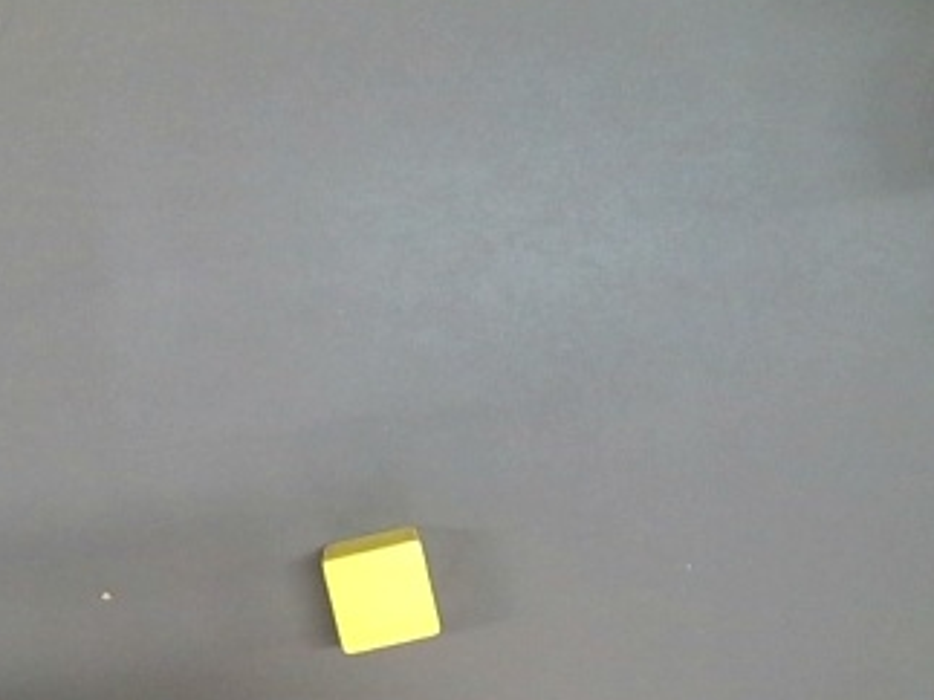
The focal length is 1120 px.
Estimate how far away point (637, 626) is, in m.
0.598
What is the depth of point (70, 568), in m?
0.605
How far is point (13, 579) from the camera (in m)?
0.607
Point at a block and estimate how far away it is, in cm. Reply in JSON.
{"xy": [380, 588], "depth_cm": 55.6}
